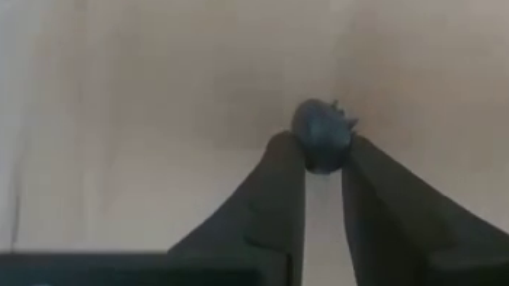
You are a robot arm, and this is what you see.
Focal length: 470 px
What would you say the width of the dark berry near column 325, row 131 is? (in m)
0.014 m
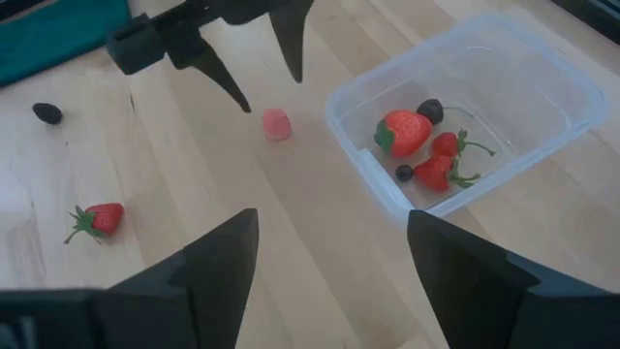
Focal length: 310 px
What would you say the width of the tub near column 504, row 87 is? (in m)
0.172 m
